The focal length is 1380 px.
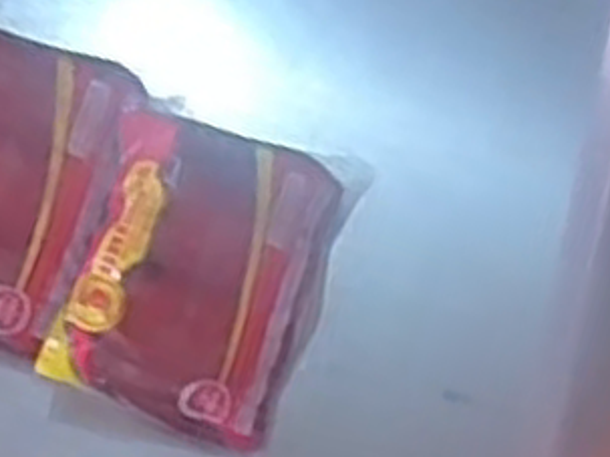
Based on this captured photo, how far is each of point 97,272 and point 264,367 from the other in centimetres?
8.3

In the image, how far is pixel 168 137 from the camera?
60.1cm

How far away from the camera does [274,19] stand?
668mm

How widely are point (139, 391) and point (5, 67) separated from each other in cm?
15.3

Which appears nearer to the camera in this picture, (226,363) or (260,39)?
(226,363)

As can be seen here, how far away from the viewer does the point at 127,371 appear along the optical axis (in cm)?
58.0

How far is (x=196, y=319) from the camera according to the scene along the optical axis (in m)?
0.580

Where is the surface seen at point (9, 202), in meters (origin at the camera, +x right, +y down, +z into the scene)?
(-0.129, -0.011, 0.596)

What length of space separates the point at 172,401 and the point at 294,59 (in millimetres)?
185

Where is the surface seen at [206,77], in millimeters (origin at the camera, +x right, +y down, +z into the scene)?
(-48, -73, 668)

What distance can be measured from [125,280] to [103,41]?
0.137 m

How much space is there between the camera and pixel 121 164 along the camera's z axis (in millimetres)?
609

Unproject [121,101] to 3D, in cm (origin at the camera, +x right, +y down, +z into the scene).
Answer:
(-8.1, -5.6, 61.1)

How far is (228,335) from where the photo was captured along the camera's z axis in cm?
58.0

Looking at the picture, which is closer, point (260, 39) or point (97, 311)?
point (97, 311)

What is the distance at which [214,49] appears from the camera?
2.184 feet

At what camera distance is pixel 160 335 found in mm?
580

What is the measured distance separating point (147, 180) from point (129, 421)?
0.105 metres

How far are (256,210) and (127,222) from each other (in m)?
0.055

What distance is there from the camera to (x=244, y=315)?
0.583 m
